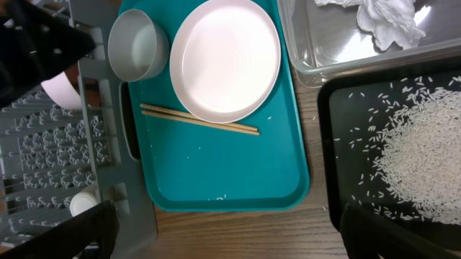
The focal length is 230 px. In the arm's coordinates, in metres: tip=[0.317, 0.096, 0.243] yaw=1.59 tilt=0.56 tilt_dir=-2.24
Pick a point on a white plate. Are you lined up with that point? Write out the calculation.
White plate: pixel (225, 57)
Where the gripper would land: (309, 140)
Error right in the image ≈ -0.129 m
Error up in the image ≈ 0.121 m
Image right, in the arm's axes = (cos(yaw), sin(yaw)) = (cos(1.59), sin(1.59)) = (-0.019, 1.000)
Image up, in the arm's axes = (-sin(yaw), cos(yaw)) = (-1.000, -0.019)
Move = error right × image right + error up × image up = -0.129 × (-0.019, 1.000) + 0.121 × (-1.000, -0.019) = (-0.119, -0.131) m
Target = tip + move = (0.317, 0.096) + (-0.119, -0.131) = (0.198, -0.035) m
Length of the move = √((-0.119)² + (-0.131)²) = 0.177 m
Lined up (within 0.02 m)? 0.177 ≥ 0.02, so no
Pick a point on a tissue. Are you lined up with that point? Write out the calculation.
Tissue: pixel (385, 15)
Where the gripper would land: (309, 140)
Error right in the image ≈ 0.074 m
Error up in the image ≈ 0.135 m
Image right, in the arm's axes = (cos(yaw), sin(yaw)) = (cos(1.59), sin(1.59)) = (-0.019, 1.000)
Image up, in the arm's axes = (-sin(yaw), cos(yaw)) = (-1.000, -0.019)
Move = error right × image right + error up × image up = 0.074 × (-0.019, 1.000) + 0.135 × (-1.000, -0.019) = (-0.136, 0.071) m
Target = tip + move = (0.317, 0.096) + (-0.136, 0.071) = (0.181, 0.167) m
Length of the move = √((-0.136)² + 0.071²) = 0.153 m
Lined up (within 0.02 m)? 0.153 ≥ 0.02, so no
